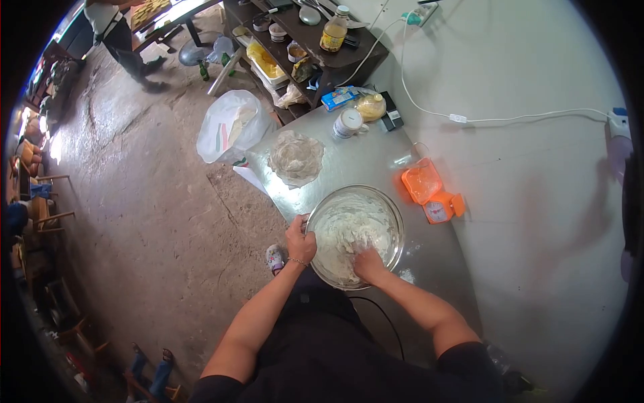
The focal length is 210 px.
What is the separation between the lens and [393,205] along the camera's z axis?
615 mm

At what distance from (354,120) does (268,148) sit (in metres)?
0.314

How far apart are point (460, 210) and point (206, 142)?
3.578ft

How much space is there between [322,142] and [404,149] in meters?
0.349

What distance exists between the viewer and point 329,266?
0.659 metres

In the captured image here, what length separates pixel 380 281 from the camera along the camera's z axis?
21.04 inches

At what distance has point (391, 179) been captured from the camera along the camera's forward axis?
783 mm

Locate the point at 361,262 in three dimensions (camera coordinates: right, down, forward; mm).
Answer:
(116, 181, 593)

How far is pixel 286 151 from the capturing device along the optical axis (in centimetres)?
68.6

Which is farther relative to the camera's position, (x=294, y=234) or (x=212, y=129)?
(x=212, y=129)

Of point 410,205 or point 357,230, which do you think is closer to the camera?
point 357,230

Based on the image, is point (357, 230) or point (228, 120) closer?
point (357, 230)

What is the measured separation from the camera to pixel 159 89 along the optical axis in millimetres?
1229

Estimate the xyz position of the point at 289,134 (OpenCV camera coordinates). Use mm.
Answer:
(-117, -241, 697)

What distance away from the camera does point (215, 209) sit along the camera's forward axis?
4.398 ft

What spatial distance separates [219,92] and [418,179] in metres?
1.575

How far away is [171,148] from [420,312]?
1807 millimetres

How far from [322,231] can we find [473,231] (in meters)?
0.673

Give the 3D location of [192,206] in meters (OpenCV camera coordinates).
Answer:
(-0.967, 0.028, 1.315)

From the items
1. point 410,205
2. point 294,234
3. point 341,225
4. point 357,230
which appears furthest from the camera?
point 410,205

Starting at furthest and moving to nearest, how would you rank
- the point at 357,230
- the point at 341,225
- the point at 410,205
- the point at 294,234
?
the point at 410,205 → the point at 341,225 → the point at 357,230 → the point at 294,234

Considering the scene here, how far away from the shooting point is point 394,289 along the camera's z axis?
1.610ft

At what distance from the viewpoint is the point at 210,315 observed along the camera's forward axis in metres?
1.288
